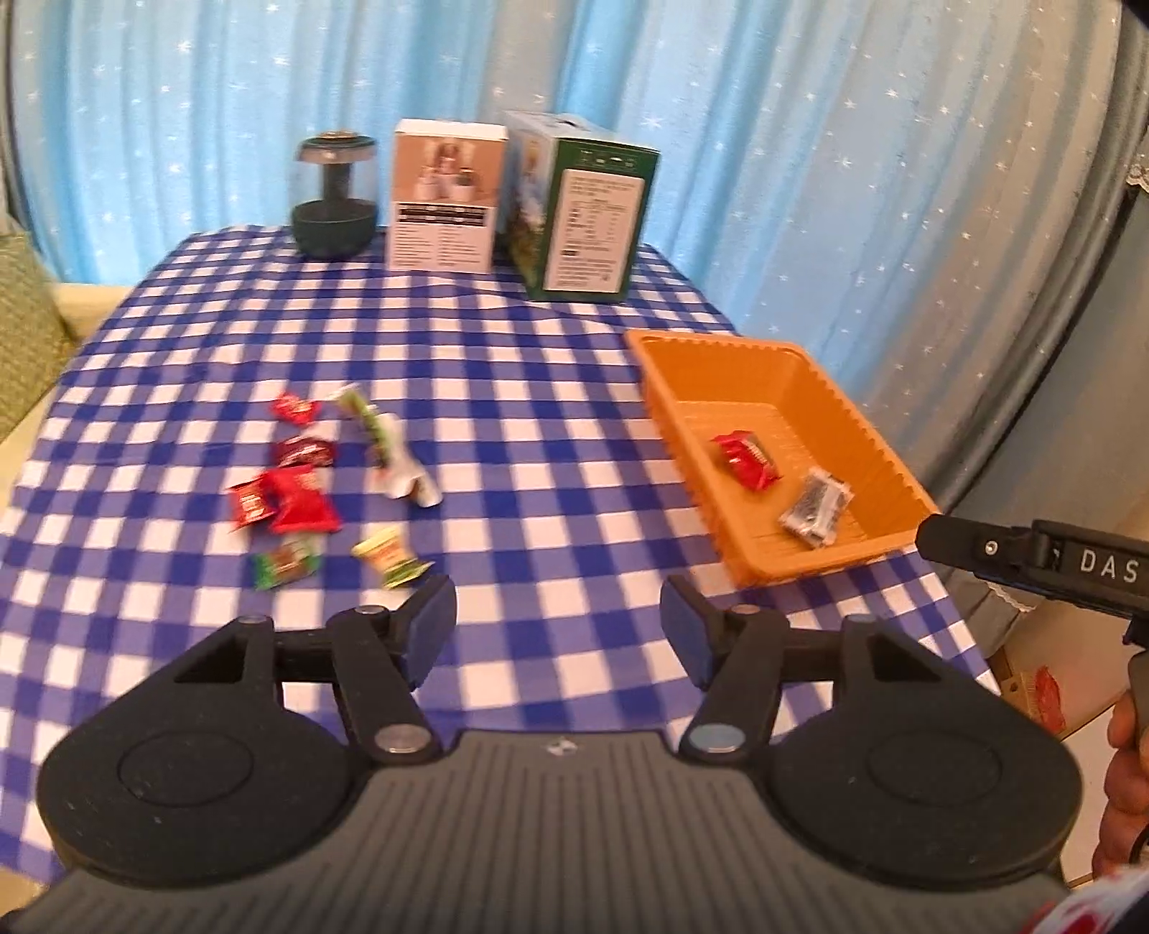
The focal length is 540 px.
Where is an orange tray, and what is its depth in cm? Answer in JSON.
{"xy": [798, 366], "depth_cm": 52.6}
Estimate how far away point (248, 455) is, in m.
0.368
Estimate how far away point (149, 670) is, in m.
0.229
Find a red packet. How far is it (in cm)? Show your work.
Pixel: (744, 460)
Edge pixels: (729, 433), (766, 489)
Size in pixels = √((766 − 729)² + (489 − 433)²) = 67 px
Physical size ≈ 5.7 cm
Distance from the camera = focal length × physical size ÷ size in pixels = 540 × 5.7 ÷ 67 = 45.9 cm
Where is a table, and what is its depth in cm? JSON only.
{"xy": [546, 402], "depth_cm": 48.6}
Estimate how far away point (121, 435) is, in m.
0.348
